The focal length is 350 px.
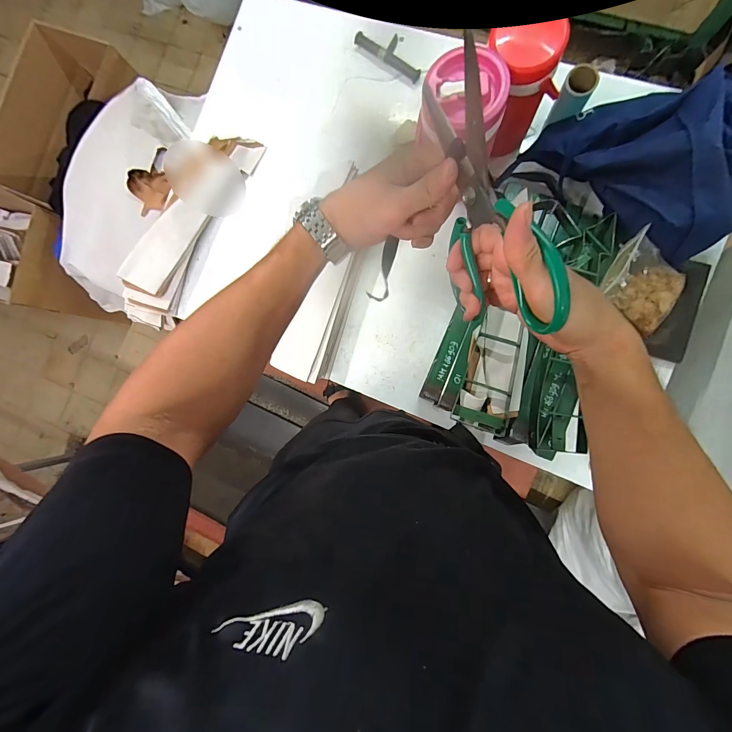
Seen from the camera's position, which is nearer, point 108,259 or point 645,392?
point 645,392

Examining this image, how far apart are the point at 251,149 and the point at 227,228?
19.8cm

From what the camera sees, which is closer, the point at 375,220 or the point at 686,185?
the point at 375,220

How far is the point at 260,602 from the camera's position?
164 mm

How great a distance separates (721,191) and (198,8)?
211.2 centimetres

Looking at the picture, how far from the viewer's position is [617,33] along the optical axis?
1.44 metres

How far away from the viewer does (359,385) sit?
2.593 feet

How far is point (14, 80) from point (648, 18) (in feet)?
8.00

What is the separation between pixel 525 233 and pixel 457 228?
0.10 m

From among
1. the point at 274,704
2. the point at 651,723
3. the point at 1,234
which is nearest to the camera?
the point at 274,704

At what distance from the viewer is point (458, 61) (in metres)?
0.55

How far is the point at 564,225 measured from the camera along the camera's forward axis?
26.33 inches

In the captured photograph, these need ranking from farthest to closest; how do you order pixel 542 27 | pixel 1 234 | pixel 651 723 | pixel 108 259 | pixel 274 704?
pixel 1 234 > pixel 108 259 > pixel 542 27 > pixel 651 723 > pixel 274 704

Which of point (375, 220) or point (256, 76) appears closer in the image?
point (375, 220)

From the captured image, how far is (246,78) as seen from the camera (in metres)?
0.88

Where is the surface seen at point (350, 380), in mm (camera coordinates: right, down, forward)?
(-36, 33, 795)

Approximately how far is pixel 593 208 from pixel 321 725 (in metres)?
0.93

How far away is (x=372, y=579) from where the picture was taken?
0.19m

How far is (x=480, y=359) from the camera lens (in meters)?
0.66

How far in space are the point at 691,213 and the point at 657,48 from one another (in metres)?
1.44

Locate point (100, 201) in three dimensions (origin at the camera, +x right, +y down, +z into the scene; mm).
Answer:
(-853, -529, 1112)

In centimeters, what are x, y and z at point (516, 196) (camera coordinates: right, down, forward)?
(31.0, -34.9, 71.2)

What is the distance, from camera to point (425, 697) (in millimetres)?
145
